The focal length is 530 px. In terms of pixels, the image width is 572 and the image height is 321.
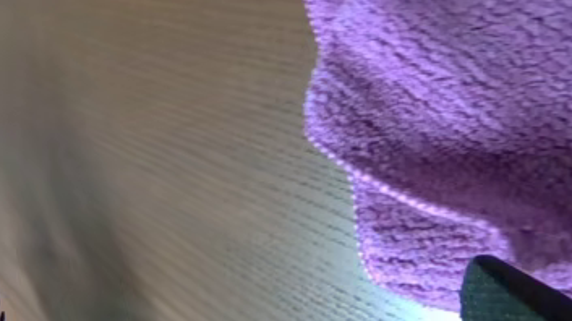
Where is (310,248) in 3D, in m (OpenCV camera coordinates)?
(0.008, 0.031, 0.195)

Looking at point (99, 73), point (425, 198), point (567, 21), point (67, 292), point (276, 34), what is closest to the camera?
point (567, 21)

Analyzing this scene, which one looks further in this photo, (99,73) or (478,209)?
(99,73)

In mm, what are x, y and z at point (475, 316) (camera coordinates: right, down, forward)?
(30, 25, 93)

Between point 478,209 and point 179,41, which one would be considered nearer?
point 478,209

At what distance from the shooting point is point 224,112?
20.3 centimetres

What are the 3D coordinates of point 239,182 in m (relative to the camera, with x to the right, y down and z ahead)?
(-0.019, 0.008, 0.209)

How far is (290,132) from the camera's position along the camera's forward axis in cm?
18.6

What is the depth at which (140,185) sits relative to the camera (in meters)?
0.252

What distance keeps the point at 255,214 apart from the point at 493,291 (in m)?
0.130

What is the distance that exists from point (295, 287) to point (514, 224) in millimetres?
94

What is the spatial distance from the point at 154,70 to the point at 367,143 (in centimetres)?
11.8

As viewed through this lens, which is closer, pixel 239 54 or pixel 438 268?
pixel 438 268

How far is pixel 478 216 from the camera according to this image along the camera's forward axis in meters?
0.134

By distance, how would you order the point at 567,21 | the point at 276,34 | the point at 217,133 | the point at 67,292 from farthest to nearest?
the point at 67,292 → the point at 217,133 → the point at 276,34 → the point at 567,21

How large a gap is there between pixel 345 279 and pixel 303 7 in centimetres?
9.3

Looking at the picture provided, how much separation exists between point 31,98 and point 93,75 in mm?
76

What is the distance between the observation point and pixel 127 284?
0.284 m

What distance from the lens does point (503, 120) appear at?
0.127 metres

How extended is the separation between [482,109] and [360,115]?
0.095 ft

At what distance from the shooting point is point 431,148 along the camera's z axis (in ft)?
0.450

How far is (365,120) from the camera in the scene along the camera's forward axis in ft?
0.463

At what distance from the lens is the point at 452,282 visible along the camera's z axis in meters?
0.148
